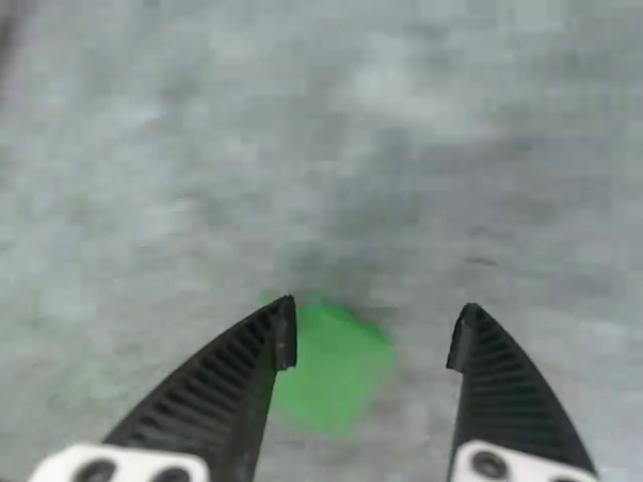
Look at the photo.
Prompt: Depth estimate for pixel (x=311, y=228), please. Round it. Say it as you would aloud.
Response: twelve centimetres

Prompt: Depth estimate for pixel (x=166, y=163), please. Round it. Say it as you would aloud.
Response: twelve centimetres

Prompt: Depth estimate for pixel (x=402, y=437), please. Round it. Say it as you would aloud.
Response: fifteen centimetres

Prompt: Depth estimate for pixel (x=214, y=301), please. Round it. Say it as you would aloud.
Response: thirteen centimetres

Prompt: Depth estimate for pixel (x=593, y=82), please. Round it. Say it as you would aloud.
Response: eleven centimetres

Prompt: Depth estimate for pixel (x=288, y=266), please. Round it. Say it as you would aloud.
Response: thirteen centimetres

